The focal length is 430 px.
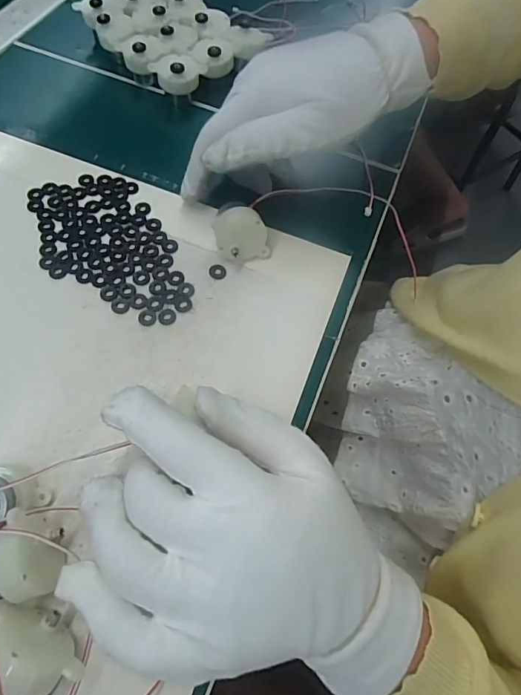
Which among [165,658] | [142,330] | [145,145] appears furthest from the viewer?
[145,145]

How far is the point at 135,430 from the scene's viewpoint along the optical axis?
0.18 metres

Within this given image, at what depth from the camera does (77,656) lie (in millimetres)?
177

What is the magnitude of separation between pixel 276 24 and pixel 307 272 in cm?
27.6

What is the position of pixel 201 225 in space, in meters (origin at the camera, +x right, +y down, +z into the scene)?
(-0.042, -0.084, 0.290)

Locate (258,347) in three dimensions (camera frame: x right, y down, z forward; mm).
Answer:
(-3, -1, 257)

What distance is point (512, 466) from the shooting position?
225 millimetres

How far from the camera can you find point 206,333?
0.26 meters

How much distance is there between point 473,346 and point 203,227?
0.18 m

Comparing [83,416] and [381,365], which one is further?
[381,365]

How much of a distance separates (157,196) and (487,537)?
11.25 inches

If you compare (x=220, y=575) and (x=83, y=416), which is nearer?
(x=220, y=575)

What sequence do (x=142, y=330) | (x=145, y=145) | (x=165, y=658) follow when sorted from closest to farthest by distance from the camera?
(x=165, y=658) < (x=142, y=330) < (x=145, y=145)

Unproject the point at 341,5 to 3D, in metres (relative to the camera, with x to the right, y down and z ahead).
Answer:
(0.077, -0.338, 0.414)

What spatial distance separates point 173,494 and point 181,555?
23 mm

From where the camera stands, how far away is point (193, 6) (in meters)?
0.36

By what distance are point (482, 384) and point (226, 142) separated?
19.6cm

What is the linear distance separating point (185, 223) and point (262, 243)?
0.06 meters

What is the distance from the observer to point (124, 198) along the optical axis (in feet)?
0.96

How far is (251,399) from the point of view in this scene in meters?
0.24

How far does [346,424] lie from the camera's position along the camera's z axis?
352mm

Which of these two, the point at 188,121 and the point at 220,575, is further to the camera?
the point at 188,121

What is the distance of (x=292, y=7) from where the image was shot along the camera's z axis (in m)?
0.40
